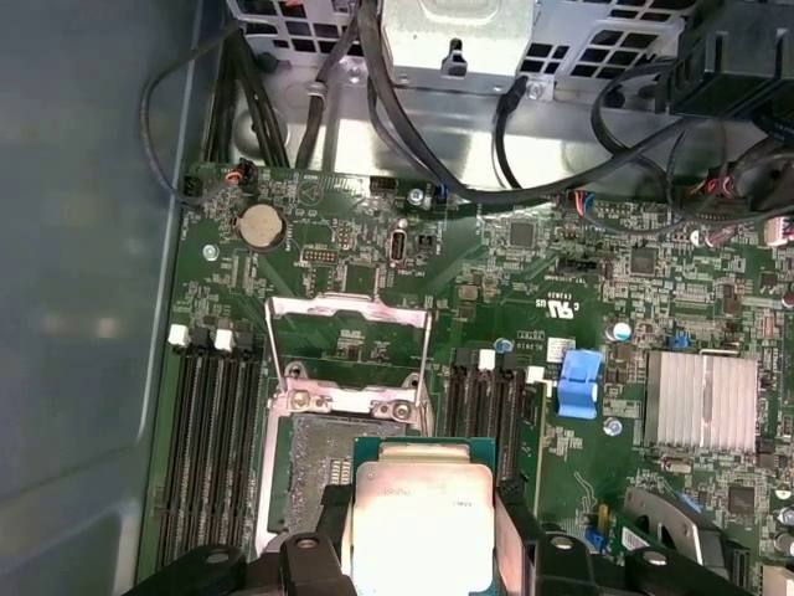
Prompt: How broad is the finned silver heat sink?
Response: 4.6 centimeters

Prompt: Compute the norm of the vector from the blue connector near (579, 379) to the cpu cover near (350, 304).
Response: 11.1 centimeters

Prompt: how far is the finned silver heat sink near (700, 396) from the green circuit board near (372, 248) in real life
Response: 16.1 centimeters

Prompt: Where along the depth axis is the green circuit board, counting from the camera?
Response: 23.3 centimeters

